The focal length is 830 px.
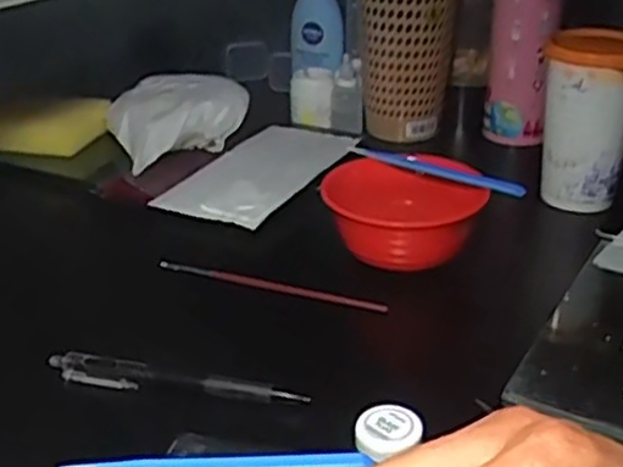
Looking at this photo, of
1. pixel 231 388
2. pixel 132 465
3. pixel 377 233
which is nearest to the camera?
pixel 132 465

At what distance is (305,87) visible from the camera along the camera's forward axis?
0.767m

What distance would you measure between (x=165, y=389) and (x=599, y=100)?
356 millimetres

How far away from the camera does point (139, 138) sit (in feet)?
2.256

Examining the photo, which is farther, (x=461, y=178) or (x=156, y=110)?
(x=156, y=110)

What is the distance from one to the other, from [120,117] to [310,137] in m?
0.169

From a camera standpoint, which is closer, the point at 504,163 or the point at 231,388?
the point at 231,388

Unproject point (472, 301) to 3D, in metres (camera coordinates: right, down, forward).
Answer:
(0.126, 0.054, 0.643)

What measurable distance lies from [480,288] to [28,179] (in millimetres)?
366

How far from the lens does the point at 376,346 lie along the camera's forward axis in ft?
2.111

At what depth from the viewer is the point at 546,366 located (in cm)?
44.9

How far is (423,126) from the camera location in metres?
0.760

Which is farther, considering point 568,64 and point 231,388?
point 568,64

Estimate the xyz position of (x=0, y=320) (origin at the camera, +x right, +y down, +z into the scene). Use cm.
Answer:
(-23.1, 6.4, 62.7)

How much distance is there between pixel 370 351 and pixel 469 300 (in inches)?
3.47

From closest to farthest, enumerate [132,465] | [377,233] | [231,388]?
1. [132,465]
2. [231,388]
3. [377,233]

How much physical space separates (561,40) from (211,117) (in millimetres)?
295

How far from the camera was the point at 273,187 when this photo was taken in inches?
25.91

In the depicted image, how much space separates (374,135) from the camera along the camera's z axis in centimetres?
77.9

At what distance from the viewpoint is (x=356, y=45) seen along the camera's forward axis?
76.6 centimetres

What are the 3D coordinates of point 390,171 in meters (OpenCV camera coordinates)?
(0.056, -0.044, 0.582)

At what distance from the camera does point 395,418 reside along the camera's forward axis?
0.406m

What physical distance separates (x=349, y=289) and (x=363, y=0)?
0.268 metres
